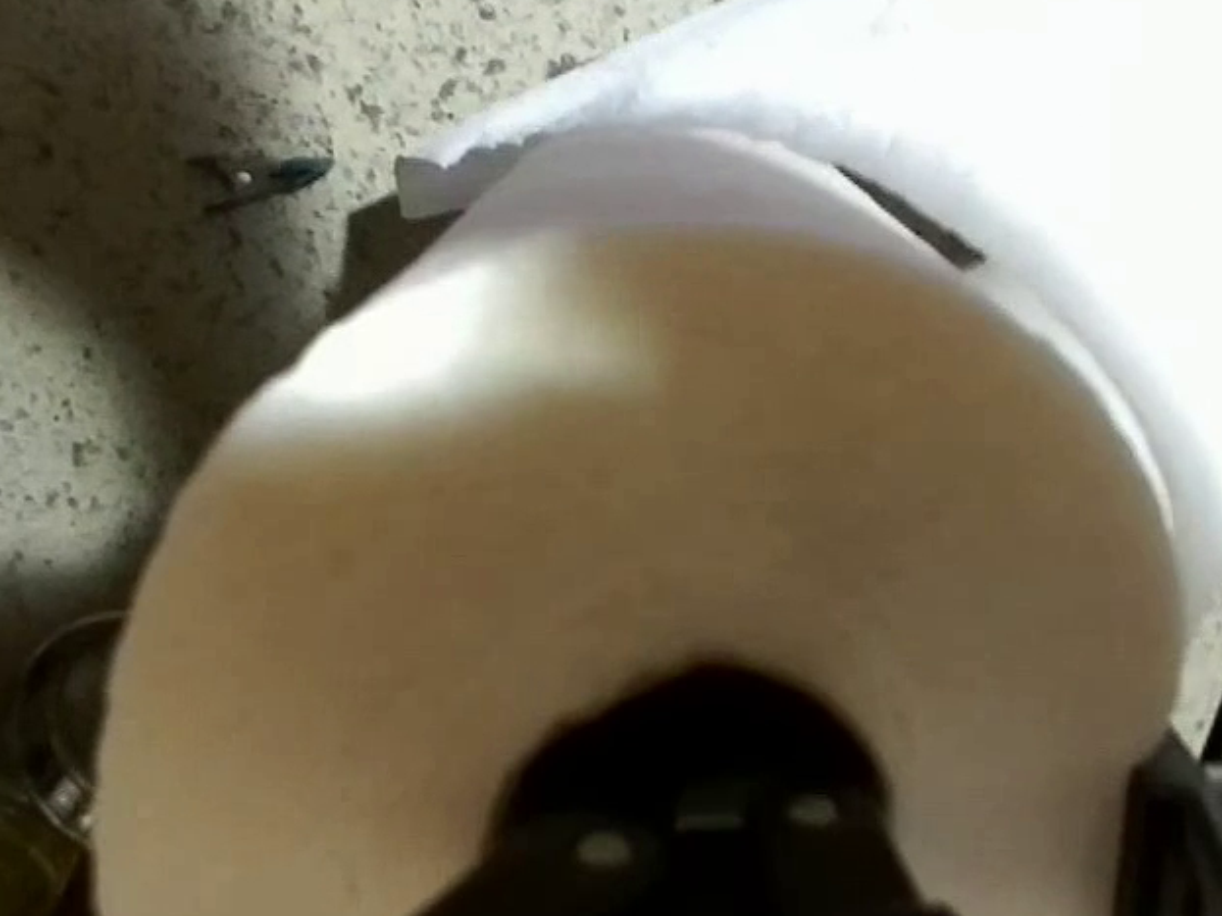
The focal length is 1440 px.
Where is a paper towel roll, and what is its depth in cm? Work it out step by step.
Location: (675, 438)
Opposite edges: (130, 624), (1175, 587)
Size in pixels = sqrt((1175 - 130)**2 + (624 - 587)**2) = 1046 px
Real size ~ 9.6 cm
Depth = focal length * real size / size in pixels = 1440 * 9.6 / 1046 = 13.2 cm
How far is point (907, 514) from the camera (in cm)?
13.0
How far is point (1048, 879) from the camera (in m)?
0.15
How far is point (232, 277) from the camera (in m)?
0.58
